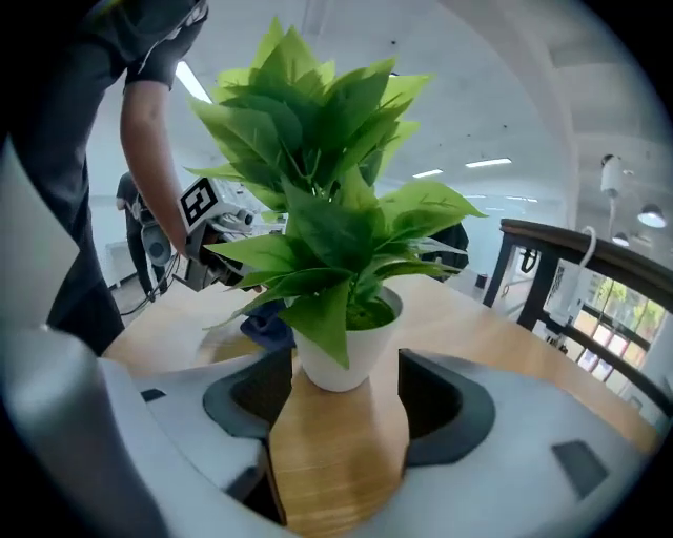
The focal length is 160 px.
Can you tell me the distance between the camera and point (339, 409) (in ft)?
0.461

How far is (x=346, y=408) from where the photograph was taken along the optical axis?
142 mm

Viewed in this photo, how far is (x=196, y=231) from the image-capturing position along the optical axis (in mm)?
166

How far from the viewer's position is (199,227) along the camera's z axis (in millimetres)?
165

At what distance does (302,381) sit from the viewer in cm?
17.4

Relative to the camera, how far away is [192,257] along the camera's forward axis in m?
0.173

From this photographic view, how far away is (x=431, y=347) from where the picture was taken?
22.4cm

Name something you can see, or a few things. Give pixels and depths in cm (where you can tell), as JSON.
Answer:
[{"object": "cloth", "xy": [268, 327]}, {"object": "white pot", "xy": [360, 367], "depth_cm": 14.7}]

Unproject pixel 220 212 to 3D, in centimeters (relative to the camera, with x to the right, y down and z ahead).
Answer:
(-16.2, -7.9, 18.0)

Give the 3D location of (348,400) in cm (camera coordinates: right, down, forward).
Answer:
(1.1, 14.9, 15.0)

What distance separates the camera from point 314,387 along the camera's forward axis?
167 millimetres
